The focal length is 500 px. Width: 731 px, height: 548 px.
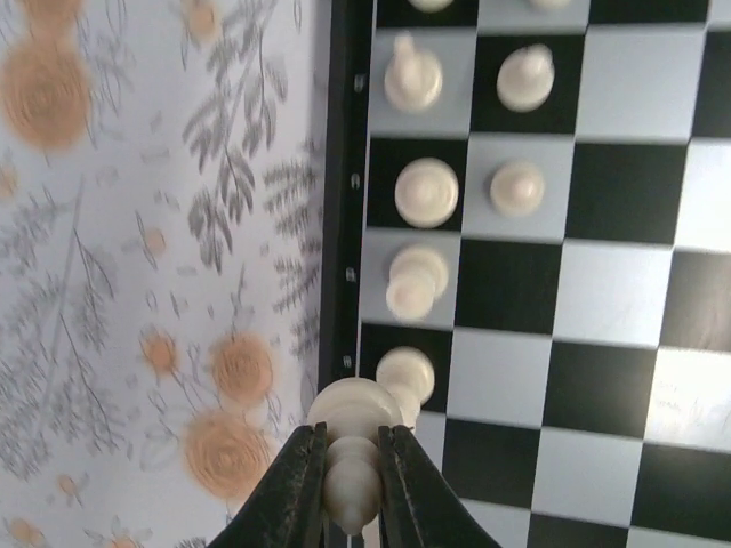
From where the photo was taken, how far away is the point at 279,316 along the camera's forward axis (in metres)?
0.198

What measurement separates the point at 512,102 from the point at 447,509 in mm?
126

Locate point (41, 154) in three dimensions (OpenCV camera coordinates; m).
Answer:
(-0.140, -0.051, 0.205)

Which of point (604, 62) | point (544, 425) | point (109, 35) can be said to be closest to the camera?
point (604, 62)

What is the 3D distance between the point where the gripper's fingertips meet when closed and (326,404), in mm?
15

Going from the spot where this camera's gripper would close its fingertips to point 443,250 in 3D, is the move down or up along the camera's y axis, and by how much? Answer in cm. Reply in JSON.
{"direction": "up", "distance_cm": 4.2}

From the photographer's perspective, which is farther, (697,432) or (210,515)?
(210,515)

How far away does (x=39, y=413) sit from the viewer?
0.745 ft

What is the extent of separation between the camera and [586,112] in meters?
0.152

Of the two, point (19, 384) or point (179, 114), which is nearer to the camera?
point (179, 114)

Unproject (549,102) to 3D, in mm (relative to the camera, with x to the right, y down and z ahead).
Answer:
(56, -53, 153)

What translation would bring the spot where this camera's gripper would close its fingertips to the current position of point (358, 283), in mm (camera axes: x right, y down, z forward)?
(0, -31, 77)

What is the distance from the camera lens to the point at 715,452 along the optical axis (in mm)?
162

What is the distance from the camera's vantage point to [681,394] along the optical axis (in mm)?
160

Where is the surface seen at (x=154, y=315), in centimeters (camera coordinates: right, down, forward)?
(-9.0, 1.8, 20.8)

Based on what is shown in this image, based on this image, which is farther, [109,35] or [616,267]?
[109,35]

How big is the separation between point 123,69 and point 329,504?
0.609 ft

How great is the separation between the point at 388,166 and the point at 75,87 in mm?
138

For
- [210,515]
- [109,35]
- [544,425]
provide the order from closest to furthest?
[544,425] → [109,35] → [210,515]

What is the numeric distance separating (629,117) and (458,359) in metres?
0.092

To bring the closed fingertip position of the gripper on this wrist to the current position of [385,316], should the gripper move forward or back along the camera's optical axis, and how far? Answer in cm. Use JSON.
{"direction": "forward", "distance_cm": 7.8}

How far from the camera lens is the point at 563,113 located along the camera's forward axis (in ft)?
0.502

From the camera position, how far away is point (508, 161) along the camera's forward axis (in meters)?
0.158

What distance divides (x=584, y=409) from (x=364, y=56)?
5.37 inches

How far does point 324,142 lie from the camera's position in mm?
184

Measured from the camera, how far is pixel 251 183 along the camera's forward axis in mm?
191

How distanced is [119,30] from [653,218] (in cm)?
20.5
